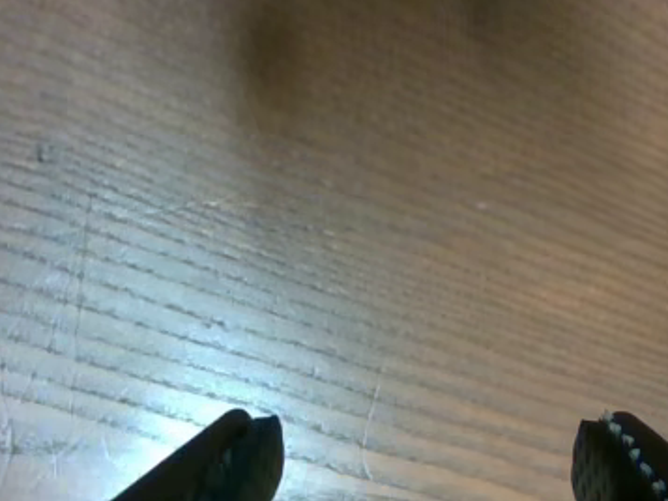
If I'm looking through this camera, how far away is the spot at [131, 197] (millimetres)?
Roughly 164 millimetres.

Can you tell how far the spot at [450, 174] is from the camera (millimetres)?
172 millimetres or so.

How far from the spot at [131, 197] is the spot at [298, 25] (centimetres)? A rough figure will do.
The distance is about 6 centimetres.

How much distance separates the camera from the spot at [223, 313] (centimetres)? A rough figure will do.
Somewhere near 17 centimetres.

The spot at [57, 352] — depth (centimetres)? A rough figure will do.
Estimated at 17 centimetres.

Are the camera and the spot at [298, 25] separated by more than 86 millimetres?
yep

